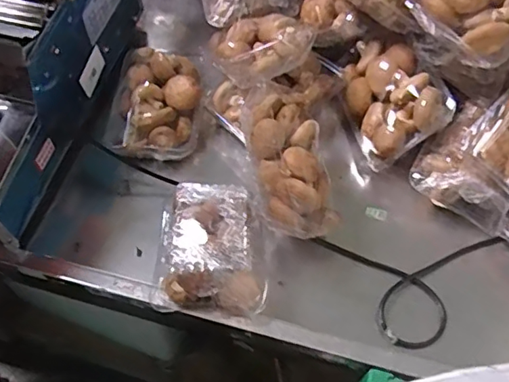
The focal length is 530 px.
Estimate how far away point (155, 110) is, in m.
0.663
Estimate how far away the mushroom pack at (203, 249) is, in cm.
56.7
